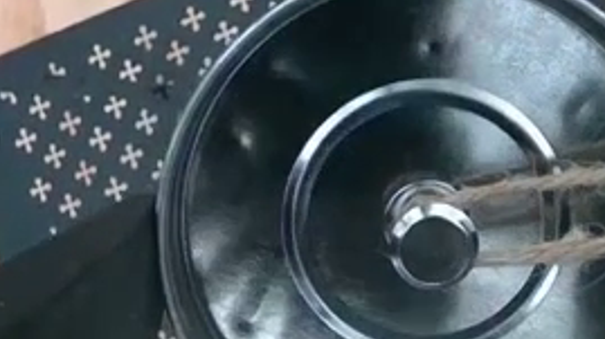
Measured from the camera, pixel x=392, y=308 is 0.109 meters away.
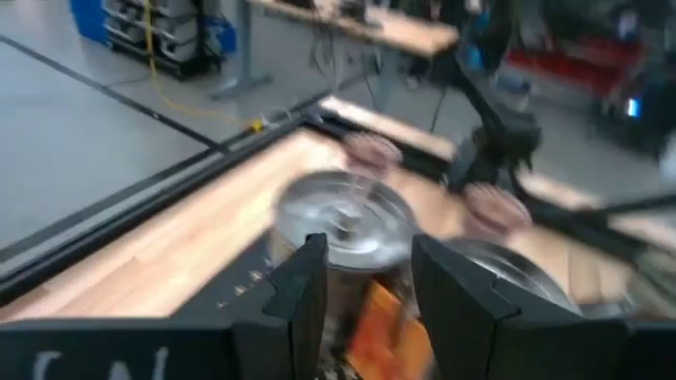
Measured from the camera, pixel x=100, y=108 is 2.501 meters away.
